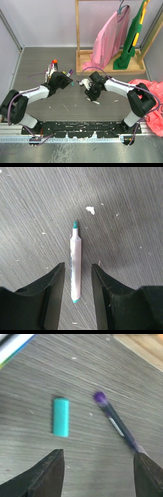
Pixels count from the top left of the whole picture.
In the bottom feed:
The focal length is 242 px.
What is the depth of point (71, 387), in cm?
20.4
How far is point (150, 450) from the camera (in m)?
0.315
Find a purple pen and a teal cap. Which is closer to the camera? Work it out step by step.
Purple pen: at (115, 421), depth ≈ 24.2 cm
Teal cap: at (61, 416), depth ≈ 19.3 cm
Depths: 19.3 < 24.2
Closer to the camera: teal cap
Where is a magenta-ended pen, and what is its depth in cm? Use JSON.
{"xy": [21, 342], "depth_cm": 15.6}
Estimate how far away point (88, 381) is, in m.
0.216
